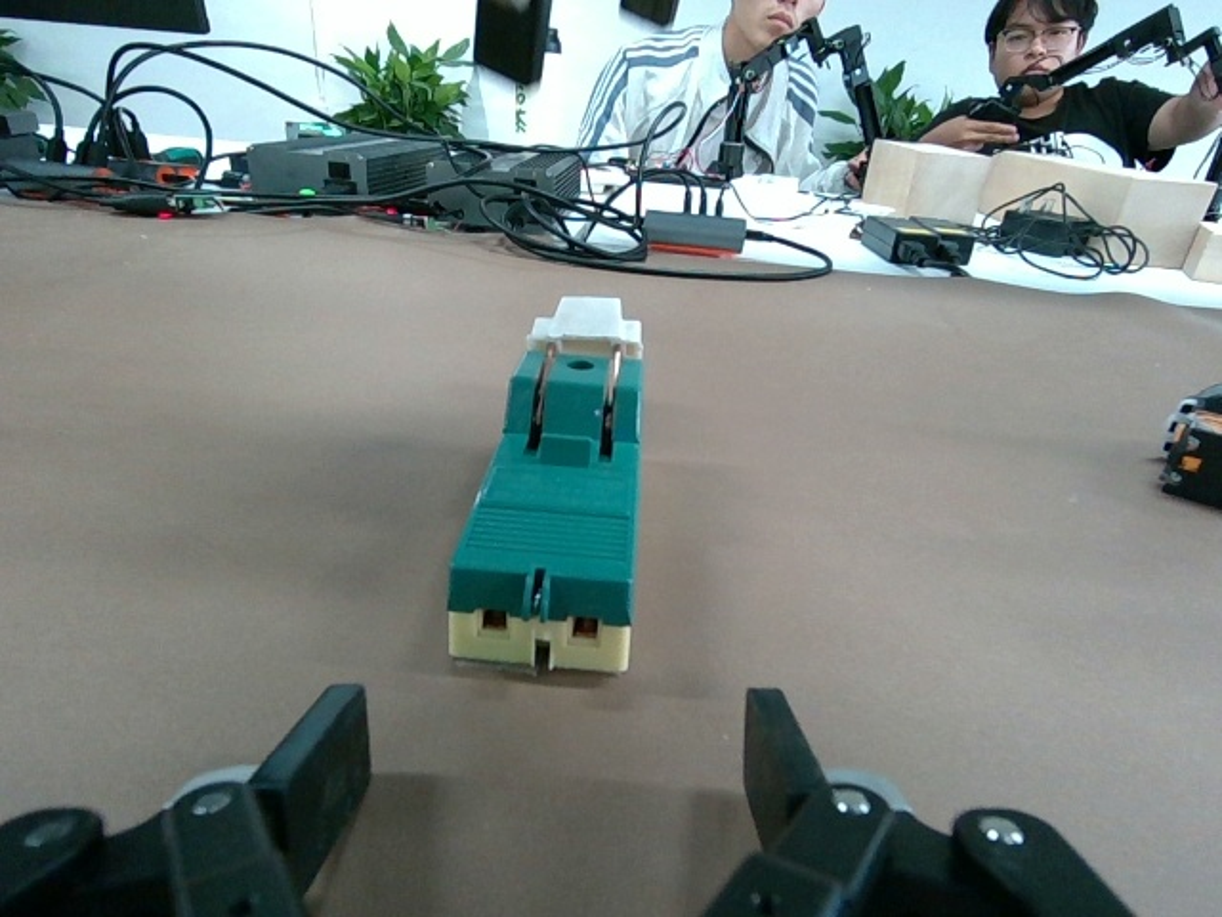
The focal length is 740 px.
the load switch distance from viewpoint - 195 mm
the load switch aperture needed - 42 mm
